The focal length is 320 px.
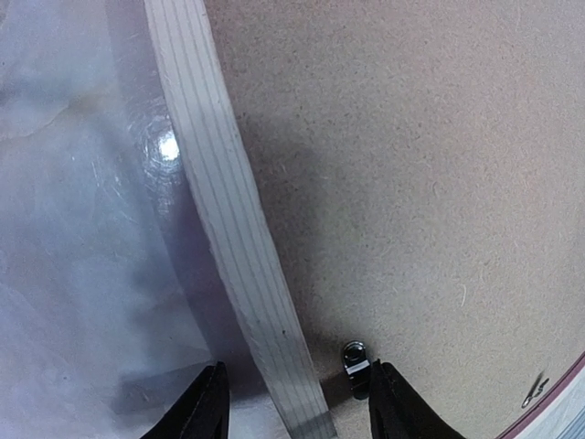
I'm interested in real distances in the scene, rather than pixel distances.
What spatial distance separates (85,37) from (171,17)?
0.115 ft

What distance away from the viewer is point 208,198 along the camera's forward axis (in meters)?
0.070

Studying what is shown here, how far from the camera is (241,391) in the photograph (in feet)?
0.321

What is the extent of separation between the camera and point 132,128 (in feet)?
0.261

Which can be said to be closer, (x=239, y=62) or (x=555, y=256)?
(x=239, y=62)

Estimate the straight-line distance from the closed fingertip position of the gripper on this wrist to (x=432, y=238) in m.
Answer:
0.062

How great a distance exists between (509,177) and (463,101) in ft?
0.117

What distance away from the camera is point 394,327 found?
0.097 metres

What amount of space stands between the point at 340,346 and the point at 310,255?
0.031 m

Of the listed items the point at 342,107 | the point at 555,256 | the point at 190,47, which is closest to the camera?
the point at 190,47

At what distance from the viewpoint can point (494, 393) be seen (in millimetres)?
121

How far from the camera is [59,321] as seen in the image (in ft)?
0.261

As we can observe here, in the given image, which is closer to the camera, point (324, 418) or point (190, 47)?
point (190, 47)

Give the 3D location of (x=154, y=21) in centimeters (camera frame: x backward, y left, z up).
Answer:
(-6.1, 3.2, 4.6)

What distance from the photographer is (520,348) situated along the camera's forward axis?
4.75 inches

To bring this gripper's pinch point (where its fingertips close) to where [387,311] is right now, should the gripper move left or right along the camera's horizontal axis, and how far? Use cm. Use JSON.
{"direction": "right", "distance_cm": 2.8}

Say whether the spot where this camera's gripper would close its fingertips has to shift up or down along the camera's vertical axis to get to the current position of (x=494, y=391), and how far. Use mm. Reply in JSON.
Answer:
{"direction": "down", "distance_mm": 32}

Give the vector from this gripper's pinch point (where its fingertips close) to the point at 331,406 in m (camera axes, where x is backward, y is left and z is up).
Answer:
(-0.002, -0.012, -0.012)

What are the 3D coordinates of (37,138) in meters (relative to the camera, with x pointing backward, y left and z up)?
(-0.072, 0.075, 0.024)

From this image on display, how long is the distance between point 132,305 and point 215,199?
1.78 inches

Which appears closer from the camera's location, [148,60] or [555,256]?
[148,60]

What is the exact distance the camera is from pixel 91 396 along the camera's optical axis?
8.4 cm

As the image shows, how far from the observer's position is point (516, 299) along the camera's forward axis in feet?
0.372

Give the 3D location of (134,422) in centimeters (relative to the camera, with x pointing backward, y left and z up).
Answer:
(-8.9, 5.6, -7.2)

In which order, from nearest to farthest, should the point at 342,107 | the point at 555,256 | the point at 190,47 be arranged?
the point at 190,47 → the point at 342,107 → the point at 555,256

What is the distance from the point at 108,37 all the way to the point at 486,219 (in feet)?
0.453

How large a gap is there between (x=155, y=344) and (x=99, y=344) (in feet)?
0.063
